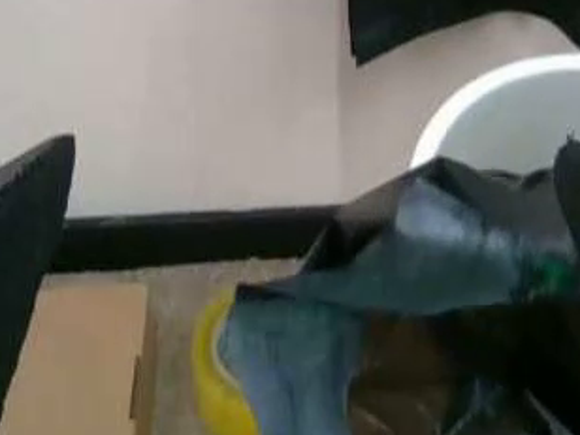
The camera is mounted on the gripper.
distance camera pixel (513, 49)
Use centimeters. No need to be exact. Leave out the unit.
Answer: 61
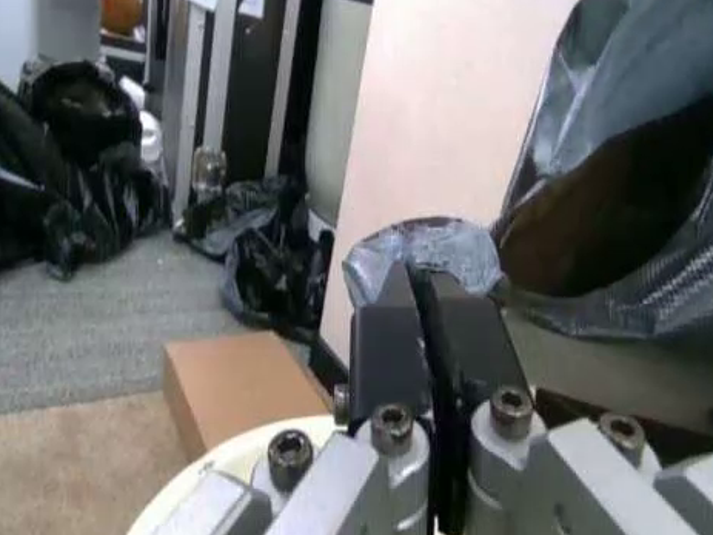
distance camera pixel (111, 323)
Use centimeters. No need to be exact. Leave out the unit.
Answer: 87
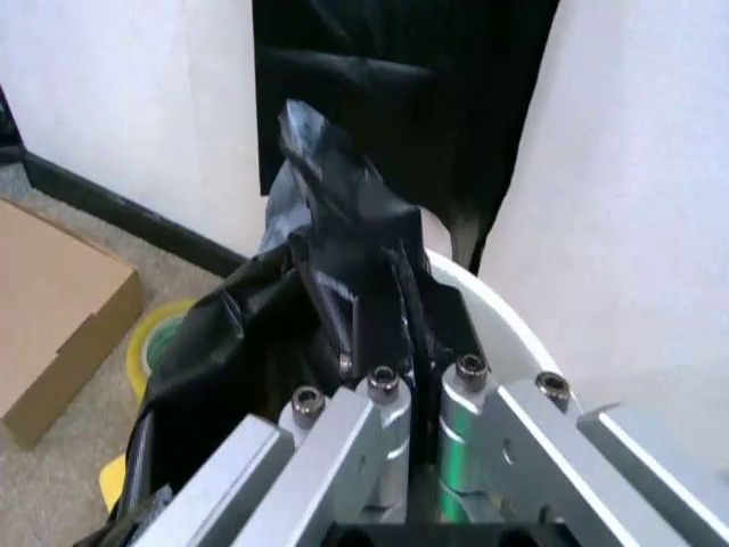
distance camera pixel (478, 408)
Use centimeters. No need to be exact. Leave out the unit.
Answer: 9
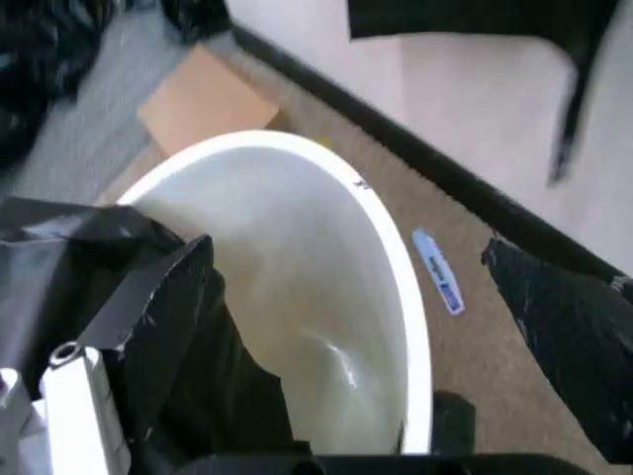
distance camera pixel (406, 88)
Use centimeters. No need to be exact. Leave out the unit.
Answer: 45
